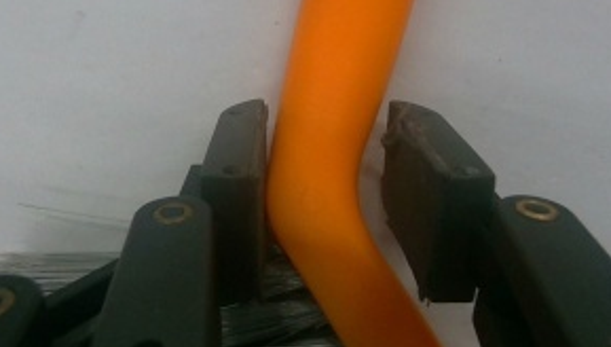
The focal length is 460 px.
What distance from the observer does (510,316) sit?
2.61 inches

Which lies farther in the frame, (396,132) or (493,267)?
(396,132)

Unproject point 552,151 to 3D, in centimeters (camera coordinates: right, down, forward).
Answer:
(6.0, -0.6, 11.3)

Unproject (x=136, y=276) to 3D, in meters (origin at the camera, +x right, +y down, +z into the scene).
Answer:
(-0.021, 0.013, 0.057)

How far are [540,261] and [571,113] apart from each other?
2.76 inches

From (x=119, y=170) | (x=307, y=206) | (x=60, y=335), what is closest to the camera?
(x=60, y=335)

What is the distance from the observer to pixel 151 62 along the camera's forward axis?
11.2 cm

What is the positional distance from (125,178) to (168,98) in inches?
0.86

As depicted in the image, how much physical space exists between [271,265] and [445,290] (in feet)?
0.11

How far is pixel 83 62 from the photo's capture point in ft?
0.37

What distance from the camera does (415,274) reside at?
8.2 centimetres

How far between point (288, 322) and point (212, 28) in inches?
2.84

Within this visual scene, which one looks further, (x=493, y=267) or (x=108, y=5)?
(x=108, y=5)

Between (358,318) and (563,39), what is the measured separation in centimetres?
8.9

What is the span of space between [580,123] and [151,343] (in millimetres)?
110

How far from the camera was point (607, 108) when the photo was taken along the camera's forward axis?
4.50 inches

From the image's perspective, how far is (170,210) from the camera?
2.76 inches

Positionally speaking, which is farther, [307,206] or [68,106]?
[68,106]

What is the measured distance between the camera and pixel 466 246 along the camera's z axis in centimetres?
7.4

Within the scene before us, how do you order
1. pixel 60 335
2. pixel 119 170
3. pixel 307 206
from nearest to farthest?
pixel 60 335
pixel 307 206
pixel 119 170

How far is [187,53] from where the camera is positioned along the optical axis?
113 mm

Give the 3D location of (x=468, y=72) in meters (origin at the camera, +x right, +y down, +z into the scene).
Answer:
(0.041, -0.025, 0.114)

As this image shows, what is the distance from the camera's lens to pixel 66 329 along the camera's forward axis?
6.3cm
